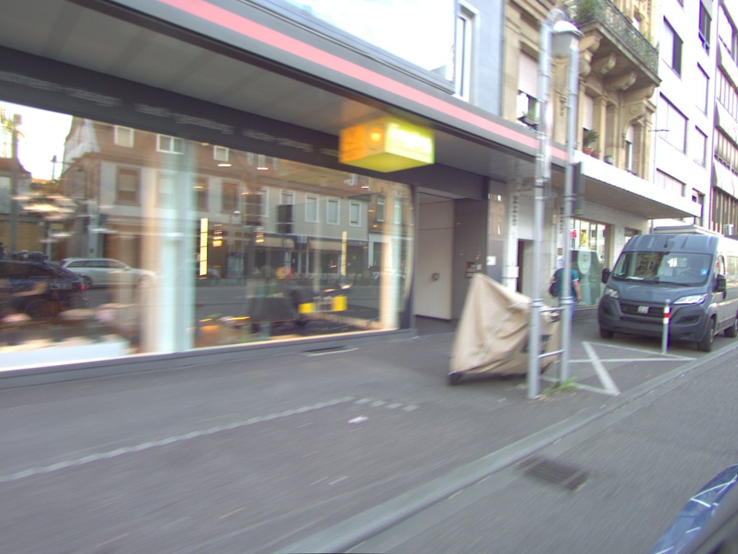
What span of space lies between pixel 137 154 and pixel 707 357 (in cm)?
1049

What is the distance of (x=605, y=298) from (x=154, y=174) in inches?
373

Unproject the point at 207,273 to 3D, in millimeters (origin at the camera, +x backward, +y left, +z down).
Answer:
(-11420, 4131, -78)

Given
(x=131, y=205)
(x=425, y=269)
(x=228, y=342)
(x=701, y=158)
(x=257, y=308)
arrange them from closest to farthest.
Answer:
1. (x=131, y=205)
2. (x=228, y=342)
3. (x=257, y=308)
4. (x=425, y=269)
5. (x=701, y=158)

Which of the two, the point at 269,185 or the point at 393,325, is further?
the point at 269,185

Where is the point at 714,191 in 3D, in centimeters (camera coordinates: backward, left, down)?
(-2777, -1981, -476)

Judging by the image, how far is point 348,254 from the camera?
14993 millimetres

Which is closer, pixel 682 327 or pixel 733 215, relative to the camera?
pixel 682 327

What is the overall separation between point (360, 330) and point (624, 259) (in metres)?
7.07

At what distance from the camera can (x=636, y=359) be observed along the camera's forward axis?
821 cm

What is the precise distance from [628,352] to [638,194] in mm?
7308

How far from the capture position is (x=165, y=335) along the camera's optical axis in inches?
234

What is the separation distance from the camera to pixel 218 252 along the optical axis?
1162 centimetres

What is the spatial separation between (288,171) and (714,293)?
8.76 metres

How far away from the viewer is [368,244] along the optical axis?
1429cm

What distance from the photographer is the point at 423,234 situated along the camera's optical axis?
12750mm

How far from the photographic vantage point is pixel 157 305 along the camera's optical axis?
599cm

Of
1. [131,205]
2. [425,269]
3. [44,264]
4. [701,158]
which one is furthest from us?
[701,158]

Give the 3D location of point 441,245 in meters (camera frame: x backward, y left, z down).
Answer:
(-12.35, -1.90, -0.81)

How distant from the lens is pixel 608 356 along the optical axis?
27.4 ft

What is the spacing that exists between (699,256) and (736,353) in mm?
2459

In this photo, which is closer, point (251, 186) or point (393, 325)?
point (393, 325)

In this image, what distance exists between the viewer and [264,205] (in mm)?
13170
